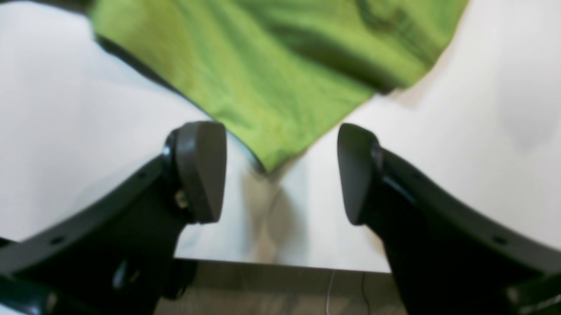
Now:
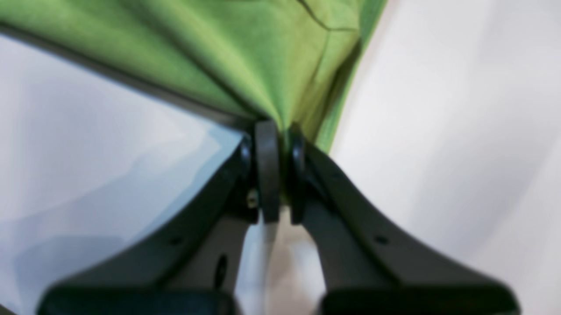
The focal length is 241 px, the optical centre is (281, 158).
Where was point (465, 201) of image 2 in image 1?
[543, 87]
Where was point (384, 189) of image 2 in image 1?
[470, 88]
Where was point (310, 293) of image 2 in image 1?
hidden
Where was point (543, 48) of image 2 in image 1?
out of view
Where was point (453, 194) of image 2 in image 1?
[531, 82]
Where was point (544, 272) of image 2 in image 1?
out of view
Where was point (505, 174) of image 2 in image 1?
out of view
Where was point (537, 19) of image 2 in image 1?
out of view
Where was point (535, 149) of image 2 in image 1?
out of view
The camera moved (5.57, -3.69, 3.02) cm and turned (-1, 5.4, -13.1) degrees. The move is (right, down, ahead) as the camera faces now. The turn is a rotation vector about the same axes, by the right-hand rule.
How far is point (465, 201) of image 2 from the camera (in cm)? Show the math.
In image 1: (543, 87)
Lens distortion: too large to triangulate
Depth by eye ≈ 14.1 cm
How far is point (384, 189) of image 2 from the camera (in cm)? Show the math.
In image 1: (470, 88)
Lens distortion: small
Without the rotation = (470, 88) rotated by (1, -5.4, 13.1) degrees = (447, 128)
Parallax in x = 447 − 384 = 63 px
Pixels from centre = 447 − 281 = 166 px
Depth = (focal length × move right − pixels from centre × move ahead) / parallax = (241 × 5.57 − 166 × 3.02) / 63 = (1342.37 − 501.32) / 63 = 841.05 / 63 = 13.3 cm
